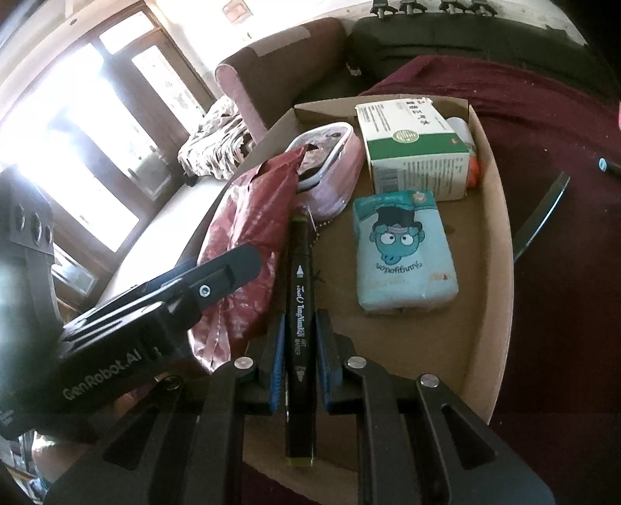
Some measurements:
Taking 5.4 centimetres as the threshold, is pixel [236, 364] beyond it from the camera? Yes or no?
Yes
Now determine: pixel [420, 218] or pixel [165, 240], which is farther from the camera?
pixel [165, 240]
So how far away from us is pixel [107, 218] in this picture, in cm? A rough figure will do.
215
